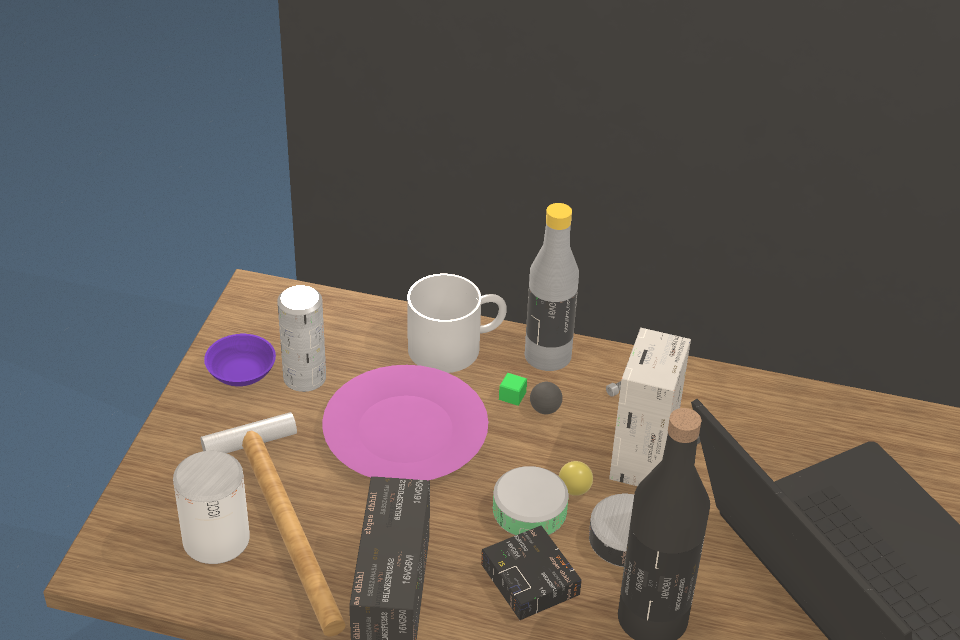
1. What's the distance from my viewpoint to the ball at [576, 477]?
6 feet
2. the depth at the box at [391, 560]?
5 feet
3. How far is the bottle at [665, 538] from where the picture was taken?
5 feet
4. Distance of the point at [673, 558] from the lens?
5 feet
5. What distance is the bowl at [240, 359] from the camera at?
6 feet
